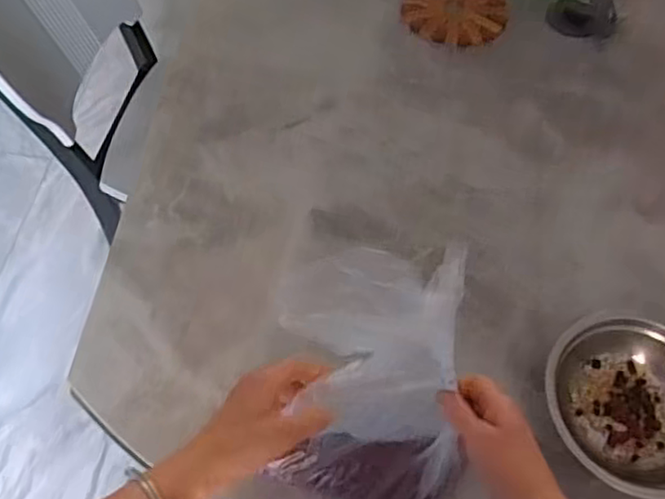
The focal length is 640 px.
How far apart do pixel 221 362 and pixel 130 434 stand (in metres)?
0.118

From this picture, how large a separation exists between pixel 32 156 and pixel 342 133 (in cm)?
119.8

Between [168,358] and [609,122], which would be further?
[609,122]

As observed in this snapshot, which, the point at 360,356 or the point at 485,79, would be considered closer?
the point at 360,356

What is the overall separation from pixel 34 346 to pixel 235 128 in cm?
90.3

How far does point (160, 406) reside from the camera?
683mm

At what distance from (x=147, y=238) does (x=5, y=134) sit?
123.6cm

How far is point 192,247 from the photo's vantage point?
77.0cm

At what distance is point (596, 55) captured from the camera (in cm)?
92.8

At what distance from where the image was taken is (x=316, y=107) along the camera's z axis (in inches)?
35.07

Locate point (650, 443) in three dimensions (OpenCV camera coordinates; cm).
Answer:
(32.5, 19.7, 65.8)

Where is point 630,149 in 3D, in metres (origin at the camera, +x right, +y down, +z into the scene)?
(0.391, -0.131, 0.844)

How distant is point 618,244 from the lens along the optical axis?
0.797 meters

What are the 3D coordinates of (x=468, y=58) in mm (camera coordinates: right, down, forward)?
(198, -277, 931)

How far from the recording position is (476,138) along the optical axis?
86.1cm

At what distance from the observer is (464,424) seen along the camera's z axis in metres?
0.494

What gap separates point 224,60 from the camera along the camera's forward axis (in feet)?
2.984

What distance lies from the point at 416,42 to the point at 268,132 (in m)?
0.268

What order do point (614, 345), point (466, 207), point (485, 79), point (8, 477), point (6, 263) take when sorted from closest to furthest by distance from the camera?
point (614, 345) < point (466, 207) < point (485, 79) < point (8, 477) < point (6, 263)

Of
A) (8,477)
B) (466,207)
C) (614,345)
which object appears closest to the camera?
(614,345)

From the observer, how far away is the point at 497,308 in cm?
72.9

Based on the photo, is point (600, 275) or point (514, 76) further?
point (514, 76)

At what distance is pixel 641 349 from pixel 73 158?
94.4 cm
